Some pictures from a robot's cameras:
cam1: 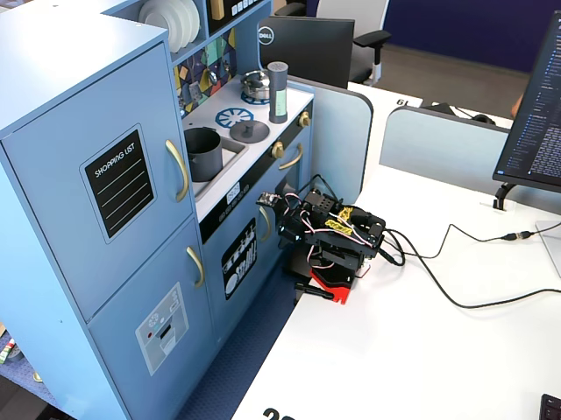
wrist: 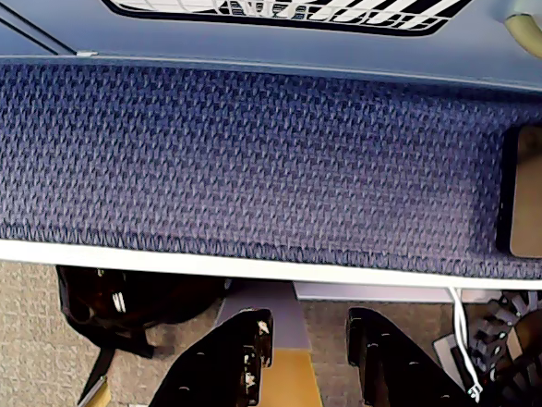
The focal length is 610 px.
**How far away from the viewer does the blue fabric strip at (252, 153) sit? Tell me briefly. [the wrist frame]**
In camera coordinates, the blue fabric strip at (252, 153) has a depth of 0.263 metres.

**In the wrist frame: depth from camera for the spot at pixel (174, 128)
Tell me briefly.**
Looking through the camera, the spot at pixel (174, 128) is about 0.263 metres away.

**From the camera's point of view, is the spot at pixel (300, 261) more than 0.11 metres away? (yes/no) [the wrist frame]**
Yes

